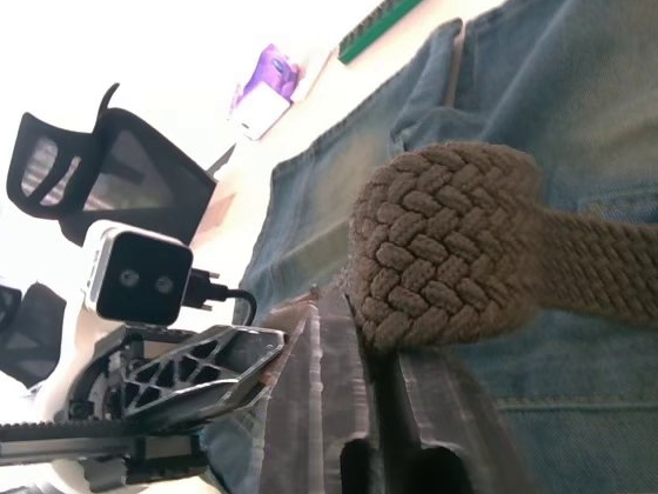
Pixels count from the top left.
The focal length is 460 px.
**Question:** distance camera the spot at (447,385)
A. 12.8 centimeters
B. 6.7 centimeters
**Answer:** B

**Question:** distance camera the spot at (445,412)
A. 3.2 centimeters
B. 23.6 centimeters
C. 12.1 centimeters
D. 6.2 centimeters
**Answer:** D

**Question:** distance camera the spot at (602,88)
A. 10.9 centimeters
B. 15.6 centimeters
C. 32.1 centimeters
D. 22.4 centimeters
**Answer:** D

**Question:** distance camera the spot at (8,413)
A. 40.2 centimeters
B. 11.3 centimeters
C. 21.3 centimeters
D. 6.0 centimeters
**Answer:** C

